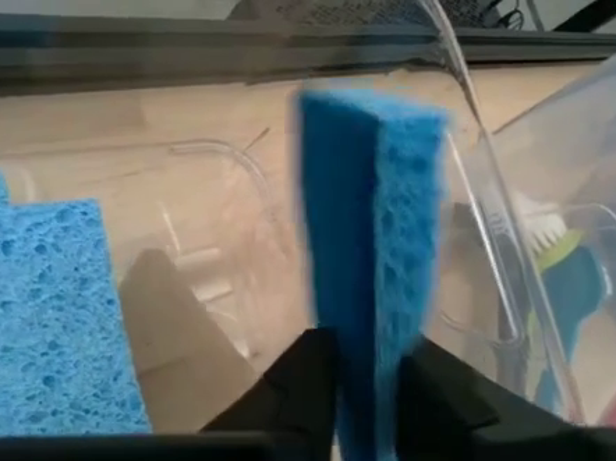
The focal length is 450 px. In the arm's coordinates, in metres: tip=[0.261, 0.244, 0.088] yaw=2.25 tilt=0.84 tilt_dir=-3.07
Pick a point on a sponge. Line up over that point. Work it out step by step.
Sponge: pixel (375, 238)
Where the gripper would land: (219, 360)
Offset right in the picture ~ -0.017 m (measured parallel to the ground, though from here the point appears right of the landing spot)
Offset up in the picture ~ 0.012 m
Picture right, in the arm's axes = (cos(yaw), sin(yaw)) = (cos(2.25), sin(2.25)) = (-0.628, 0.778)
Picture up, in the arm's axes = (-sin(yaw), cos(yaw)) = (-0.778, -0.628)
Move = offset right * picture right + offset up * picture up = -0.017 * (-0.628, 0.778) + 0.012 * (-0.778, -0.628) = (0.001, -0.021) m
Goal = tip + move = (0.261, 0.244) + (0.001, -0.021) = (0.262, 0.223) m
Length of the move = sqrt(0.001**2 + (-0.021)**2) = 0.021 m
Lined up already (within 0.02 m)? 0.021 >= 0.02, so no
